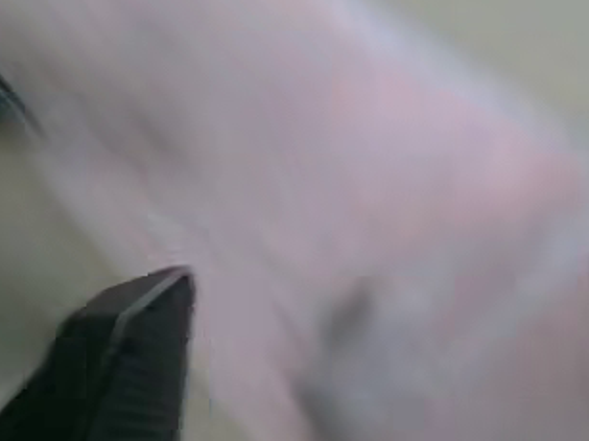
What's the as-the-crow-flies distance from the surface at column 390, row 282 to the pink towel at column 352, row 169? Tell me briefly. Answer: Best guess: 1.6 inches.
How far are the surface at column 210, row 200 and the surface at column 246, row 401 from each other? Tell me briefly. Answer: 2.5 inches
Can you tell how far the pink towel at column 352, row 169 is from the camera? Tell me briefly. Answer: Estimated at 8.3 inches.
